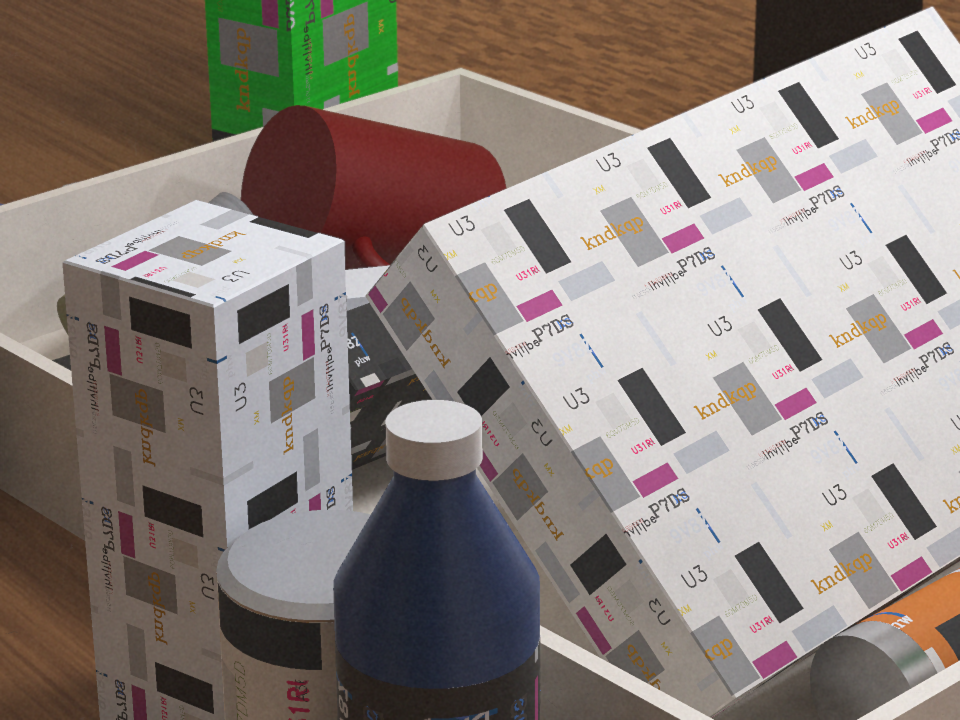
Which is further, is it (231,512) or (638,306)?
(638,306)

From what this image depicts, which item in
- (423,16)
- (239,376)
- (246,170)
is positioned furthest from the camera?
(423,16)

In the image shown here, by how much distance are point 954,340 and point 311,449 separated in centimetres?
28.3

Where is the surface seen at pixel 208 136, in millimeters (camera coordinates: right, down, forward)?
(-167, -137, 1599)

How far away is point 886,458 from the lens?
39.92 inches

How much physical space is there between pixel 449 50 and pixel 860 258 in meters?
3.253

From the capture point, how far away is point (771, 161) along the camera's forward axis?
1061 millimetres

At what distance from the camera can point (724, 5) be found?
14.701ft

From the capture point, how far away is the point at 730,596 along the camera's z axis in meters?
0.951

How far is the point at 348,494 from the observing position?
0.968 m

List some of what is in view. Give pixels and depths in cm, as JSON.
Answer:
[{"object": "mug", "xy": [362, 179], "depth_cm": 127.4}]

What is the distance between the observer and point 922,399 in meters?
1.036

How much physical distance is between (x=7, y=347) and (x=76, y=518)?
0.265 feet

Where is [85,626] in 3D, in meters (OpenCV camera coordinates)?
(-0.162, 0.109, 1.069)

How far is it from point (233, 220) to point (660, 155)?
0.188 meters

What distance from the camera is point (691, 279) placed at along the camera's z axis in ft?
3.325

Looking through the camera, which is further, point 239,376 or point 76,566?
point 76,566

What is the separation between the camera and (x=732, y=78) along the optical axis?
4130mm
